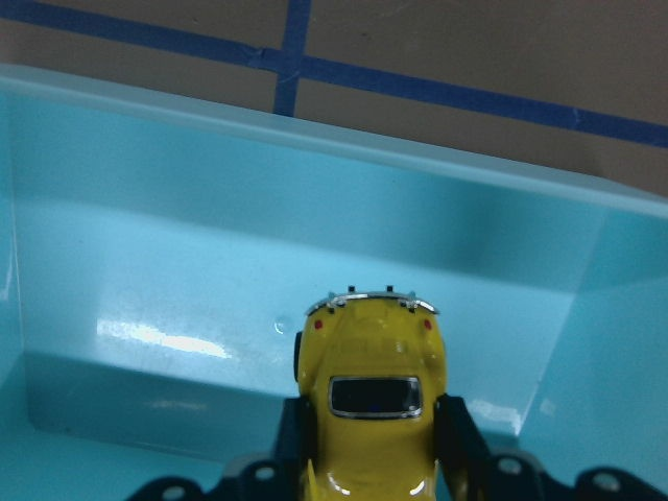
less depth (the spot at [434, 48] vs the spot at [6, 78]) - The spot at [6, 78]
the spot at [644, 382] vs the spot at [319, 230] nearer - The spot at [644, 382]
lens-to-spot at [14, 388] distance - 28.4 cm
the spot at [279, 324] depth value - 27.1 cm
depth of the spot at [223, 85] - 22.8 cm
